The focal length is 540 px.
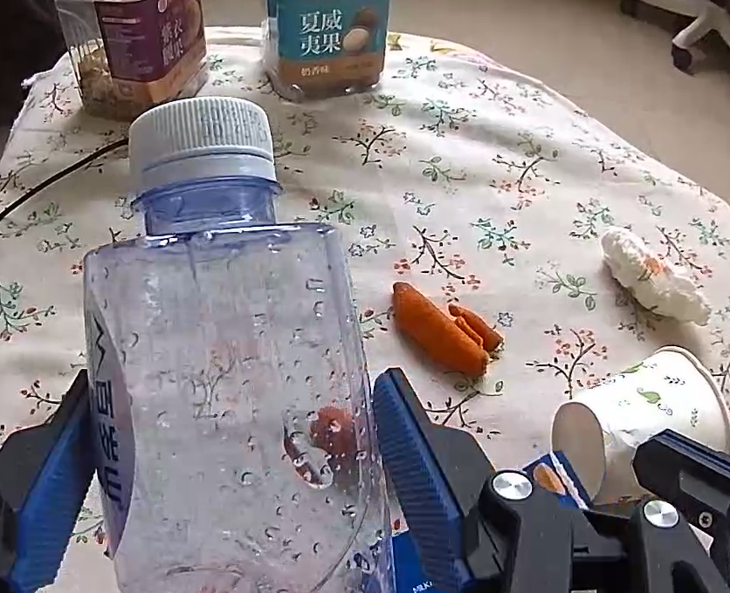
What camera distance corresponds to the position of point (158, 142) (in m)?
0.094

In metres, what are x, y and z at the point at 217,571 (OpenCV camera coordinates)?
(-0.023, 0.050, 0.084)

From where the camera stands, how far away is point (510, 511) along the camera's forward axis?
3.01 inches

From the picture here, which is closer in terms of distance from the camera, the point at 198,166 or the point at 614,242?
the point at 198,166

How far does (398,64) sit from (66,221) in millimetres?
320

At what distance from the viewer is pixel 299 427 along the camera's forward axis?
92mm

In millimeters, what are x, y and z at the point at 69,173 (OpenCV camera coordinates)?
(-210, -88, 337)

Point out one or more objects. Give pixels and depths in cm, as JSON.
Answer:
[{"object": "empty plastic bottle", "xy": [243, 413], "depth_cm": 8.8}]

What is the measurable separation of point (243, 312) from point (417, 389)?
7.84 inches

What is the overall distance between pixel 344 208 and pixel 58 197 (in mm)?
199

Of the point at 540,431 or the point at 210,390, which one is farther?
the point at 540,431

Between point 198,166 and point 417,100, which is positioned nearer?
point 198,166

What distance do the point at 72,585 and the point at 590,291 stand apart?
33.0cm

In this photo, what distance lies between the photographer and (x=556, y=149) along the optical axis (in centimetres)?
40.4

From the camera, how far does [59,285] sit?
0.287m

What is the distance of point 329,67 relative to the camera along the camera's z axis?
1.306ft

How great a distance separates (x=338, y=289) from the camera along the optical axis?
102 millimetres

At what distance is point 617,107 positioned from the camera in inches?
38.50
